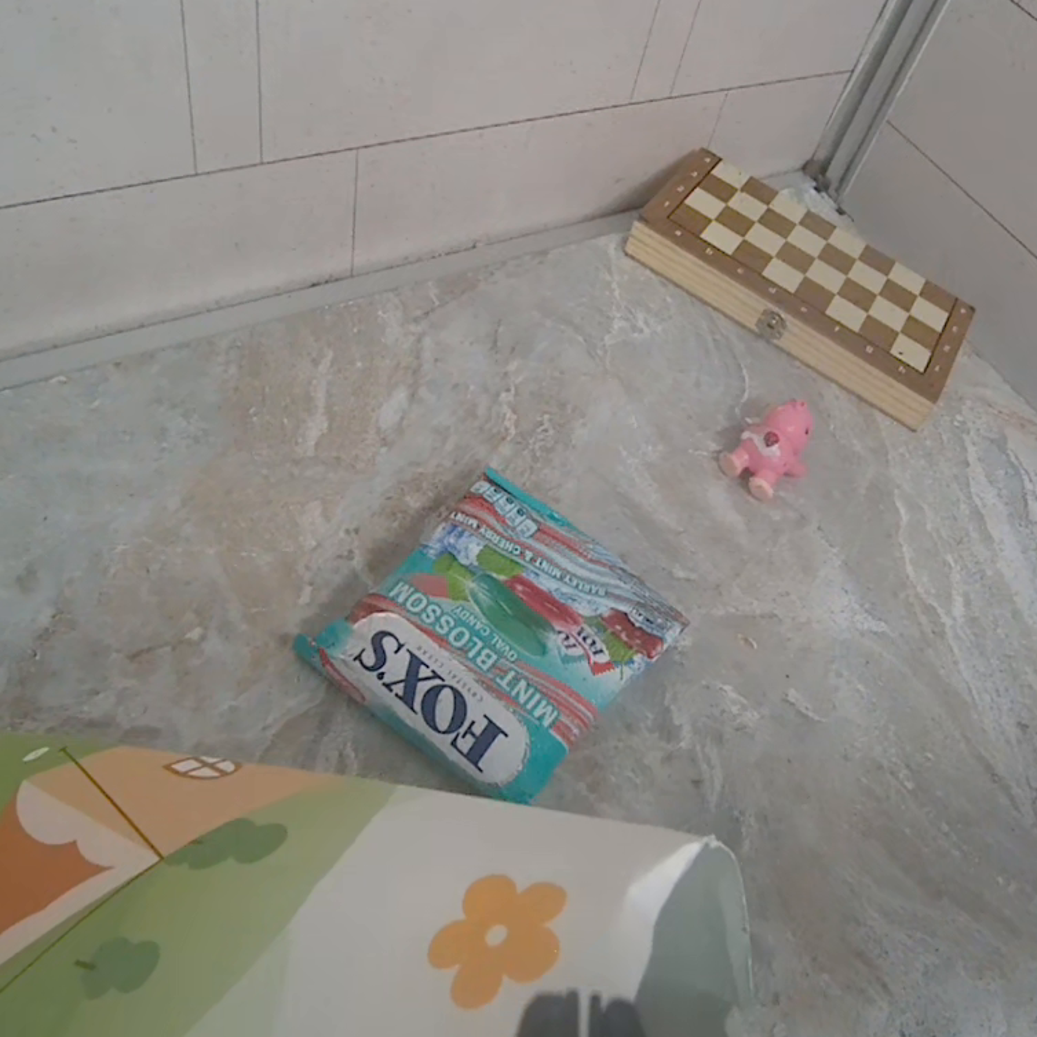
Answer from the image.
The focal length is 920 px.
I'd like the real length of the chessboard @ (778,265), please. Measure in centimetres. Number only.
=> 24.5
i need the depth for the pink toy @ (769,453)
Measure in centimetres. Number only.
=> 57.1
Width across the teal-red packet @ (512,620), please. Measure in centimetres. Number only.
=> 11.9
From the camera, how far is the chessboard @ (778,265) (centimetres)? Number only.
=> 67.0
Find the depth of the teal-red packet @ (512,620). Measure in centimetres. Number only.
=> 45.9
